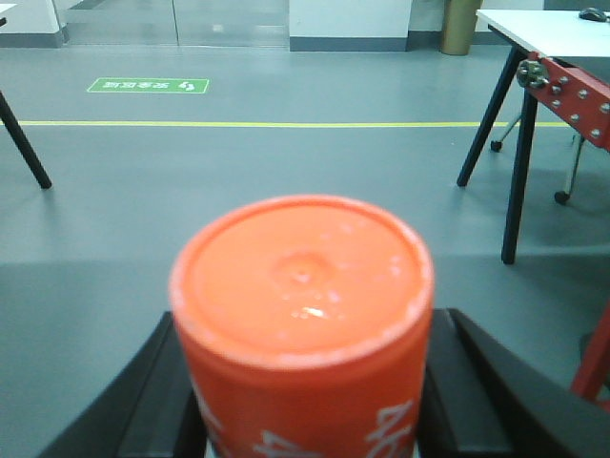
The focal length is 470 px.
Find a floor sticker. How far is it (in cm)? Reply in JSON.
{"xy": [148, 85], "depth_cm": 315.4}
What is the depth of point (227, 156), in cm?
232.9
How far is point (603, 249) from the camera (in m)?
1.765
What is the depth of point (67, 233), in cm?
181.3
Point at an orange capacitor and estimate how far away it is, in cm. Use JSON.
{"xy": [303, 316], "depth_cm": 8.4}
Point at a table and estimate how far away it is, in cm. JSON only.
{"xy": [543, 29], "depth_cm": 145.3}
